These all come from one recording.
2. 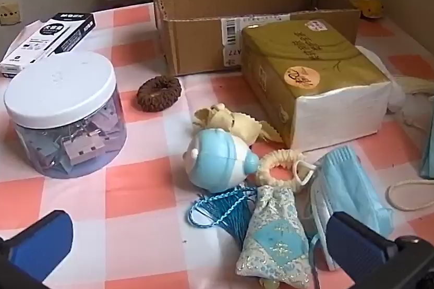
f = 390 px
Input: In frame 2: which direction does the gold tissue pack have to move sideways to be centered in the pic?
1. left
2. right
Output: 1.
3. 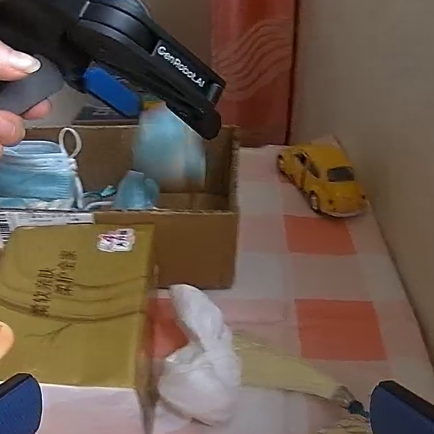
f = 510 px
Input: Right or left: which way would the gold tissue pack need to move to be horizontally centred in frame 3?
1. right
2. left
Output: 1.
